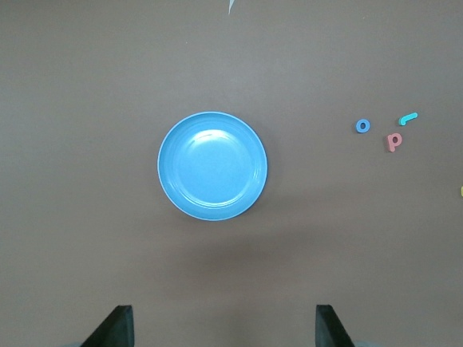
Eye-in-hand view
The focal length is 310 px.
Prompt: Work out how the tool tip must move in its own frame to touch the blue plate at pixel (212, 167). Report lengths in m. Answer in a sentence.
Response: The end effector reaches the blue plate with its fingertips after moving 0.050 m left, 0.077 m up and 0.417 m forward.

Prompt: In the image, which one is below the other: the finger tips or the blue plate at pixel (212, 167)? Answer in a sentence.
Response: The finger tips appear below the blue plate at pixel (212, 167) in the image.

